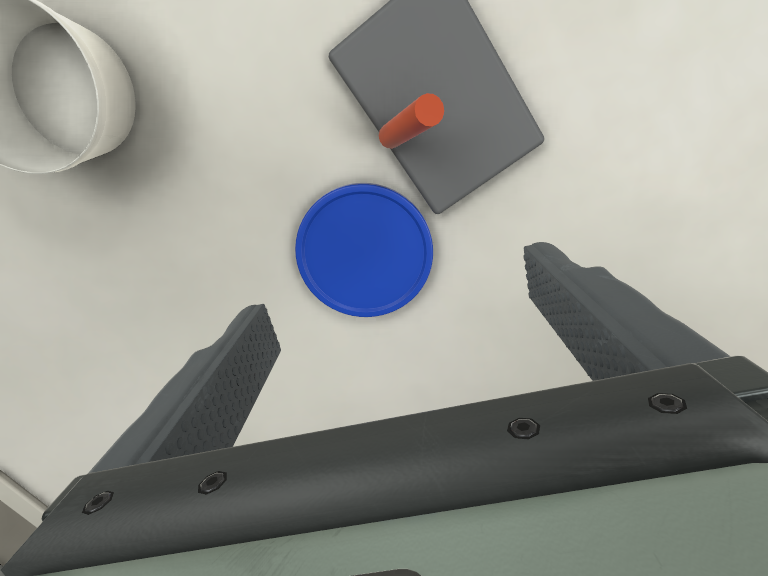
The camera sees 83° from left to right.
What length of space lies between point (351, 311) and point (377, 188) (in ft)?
0.323

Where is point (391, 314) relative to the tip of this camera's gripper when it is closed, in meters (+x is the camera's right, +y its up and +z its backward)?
(0.001, -0.016, -0.168)

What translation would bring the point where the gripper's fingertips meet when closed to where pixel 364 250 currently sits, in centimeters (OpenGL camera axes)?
(-2.0, 3.4, -14.1)

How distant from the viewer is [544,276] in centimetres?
15.0

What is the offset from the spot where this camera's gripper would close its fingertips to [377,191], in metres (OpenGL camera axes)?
(-0.010, 0.074, -0.123)

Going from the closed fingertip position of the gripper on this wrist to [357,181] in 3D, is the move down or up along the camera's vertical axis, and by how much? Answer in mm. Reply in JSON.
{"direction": "up", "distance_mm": 83}

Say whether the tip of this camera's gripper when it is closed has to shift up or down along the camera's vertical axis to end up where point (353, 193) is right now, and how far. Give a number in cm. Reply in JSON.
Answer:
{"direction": "up", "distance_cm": 7.3}

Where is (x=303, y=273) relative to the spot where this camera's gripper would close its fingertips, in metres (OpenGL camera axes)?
(-0.067, 0.017, -0.147)

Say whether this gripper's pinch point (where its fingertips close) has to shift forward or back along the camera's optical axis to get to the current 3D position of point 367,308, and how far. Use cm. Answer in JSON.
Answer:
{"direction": "forward", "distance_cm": 15.9}

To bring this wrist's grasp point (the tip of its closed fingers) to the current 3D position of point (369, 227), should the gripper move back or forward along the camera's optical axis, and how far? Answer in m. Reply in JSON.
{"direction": "forward", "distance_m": 0.135}

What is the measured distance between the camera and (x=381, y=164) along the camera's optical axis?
0.311m

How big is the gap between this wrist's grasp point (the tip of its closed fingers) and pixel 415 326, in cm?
17.4

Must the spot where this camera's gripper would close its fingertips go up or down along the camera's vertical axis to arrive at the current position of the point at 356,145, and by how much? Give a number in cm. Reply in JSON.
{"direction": "up", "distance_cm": 10.6}

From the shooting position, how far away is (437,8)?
26.7cm

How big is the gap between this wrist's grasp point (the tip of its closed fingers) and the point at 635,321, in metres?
0.099

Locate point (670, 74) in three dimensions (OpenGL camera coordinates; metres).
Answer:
(0.189, 0.141, -0.285)

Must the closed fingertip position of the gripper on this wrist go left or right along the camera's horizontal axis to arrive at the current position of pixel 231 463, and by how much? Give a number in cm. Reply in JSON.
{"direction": "left", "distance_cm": 3.1}

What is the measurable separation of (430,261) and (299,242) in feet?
0.326

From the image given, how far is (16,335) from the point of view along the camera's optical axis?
37.0cm

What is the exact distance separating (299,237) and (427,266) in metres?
0.098
